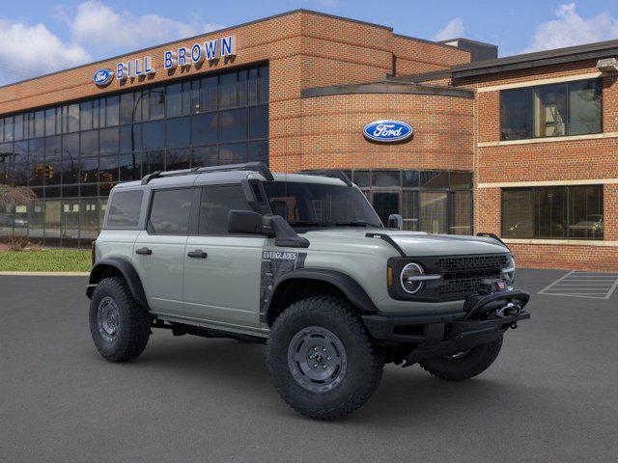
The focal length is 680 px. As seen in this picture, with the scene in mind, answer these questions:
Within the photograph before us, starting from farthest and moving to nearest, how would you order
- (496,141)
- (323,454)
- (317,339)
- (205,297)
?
(496,141) > (205,297) > (317,339) > (323,454)

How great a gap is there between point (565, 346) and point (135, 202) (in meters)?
5.78

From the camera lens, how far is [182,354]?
8.30 metres

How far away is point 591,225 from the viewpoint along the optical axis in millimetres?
22953

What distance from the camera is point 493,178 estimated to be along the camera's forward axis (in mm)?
25125

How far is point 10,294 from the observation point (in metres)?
15.1

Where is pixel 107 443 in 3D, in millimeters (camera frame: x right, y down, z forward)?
(-1463, 1541, 4926)

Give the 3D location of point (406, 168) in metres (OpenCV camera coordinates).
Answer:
(3.56, -2.32, 24.89)

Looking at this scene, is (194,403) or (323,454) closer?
(323,454)

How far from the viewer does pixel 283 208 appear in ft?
21.4

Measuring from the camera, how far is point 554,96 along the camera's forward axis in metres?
23.7

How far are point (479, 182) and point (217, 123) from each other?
1166 centimetres

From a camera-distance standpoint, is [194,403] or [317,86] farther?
[317,86]

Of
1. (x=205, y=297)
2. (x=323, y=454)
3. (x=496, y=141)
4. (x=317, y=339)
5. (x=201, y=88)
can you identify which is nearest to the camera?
(x=323, y=454)

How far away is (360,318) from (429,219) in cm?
2009

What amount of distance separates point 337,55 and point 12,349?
2107 centimetres

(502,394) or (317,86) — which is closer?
(502,394)

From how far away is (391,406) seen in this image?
5.98 metres

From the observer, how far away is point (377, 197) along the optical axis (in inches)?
984

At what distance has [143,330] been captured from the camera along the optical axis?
7.60m

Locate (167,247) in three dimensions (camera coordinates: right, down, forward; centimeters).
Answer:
(-149, 17, 716)

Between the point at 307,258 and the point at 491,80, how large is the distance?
21.4 m

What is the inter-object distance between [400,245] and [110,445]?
263cm
